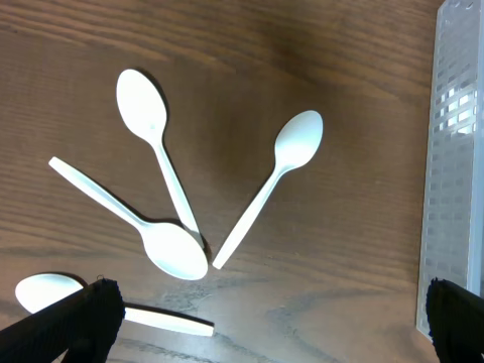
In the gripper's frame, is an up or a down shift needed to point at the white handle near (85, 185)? Down
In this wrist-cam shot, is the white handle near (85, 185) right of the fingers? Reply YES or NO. NO
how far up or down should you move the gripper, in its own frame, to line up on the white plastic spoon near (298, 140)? Down: 0.027 m
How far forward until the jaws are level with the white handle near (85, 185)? Approximately 0.184 m
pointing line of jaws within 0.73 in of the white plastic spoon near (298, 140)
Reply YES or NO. NO
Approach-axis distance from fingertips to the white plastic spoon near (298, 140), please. Approximately 0.218 m
